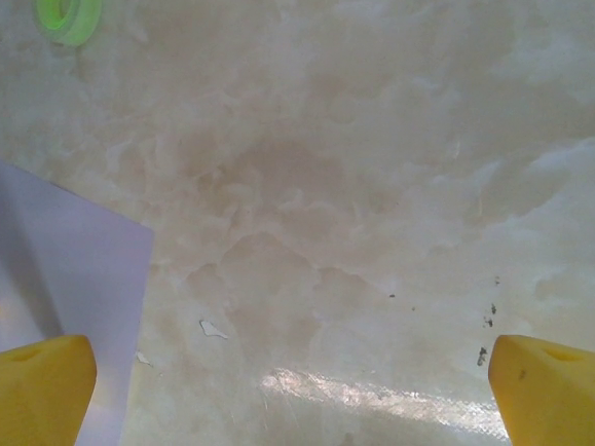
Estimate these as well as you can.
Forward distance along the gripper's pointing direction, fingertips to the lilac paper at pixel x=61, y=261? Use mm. 135 millimeters
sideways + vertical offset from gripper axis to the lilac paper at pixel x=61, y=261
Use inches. Left: 5.5 inches; down: 2.5 inches
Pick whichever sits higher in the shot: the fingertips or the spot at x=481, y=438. The fingertips
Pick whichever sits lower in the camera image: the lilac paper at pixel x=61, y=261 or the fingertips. The fingertips
